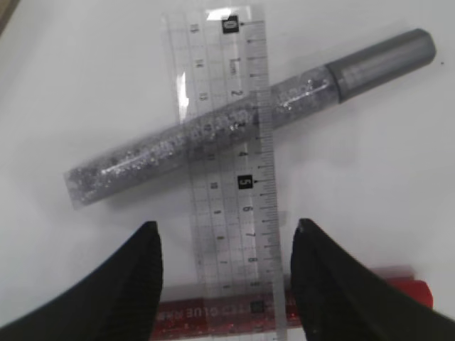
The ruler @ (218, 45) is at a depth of 0.10 metres.
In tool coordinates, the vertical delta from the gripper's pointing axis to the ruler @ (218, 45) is 0.06 metres up.
